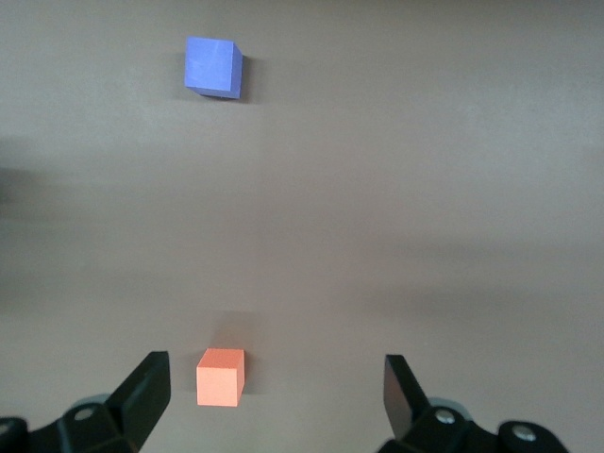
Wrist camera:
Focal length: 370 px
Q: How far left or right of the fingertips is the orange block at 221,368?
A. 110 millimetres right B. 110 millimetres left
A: B. 110 millimetres left
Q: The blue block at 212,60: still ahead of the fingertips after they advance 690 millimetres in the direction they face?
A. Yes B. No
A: B. No
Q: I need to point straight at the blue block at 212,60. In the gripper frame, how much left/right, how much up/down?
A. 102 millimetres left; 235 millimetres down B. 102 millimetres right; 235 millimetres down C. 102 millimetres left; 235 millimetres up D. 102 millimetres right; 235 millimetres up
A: C. 102 millimetres left; 235 millimetres up
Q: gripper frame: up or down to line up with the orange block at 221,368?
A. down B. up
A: A. down
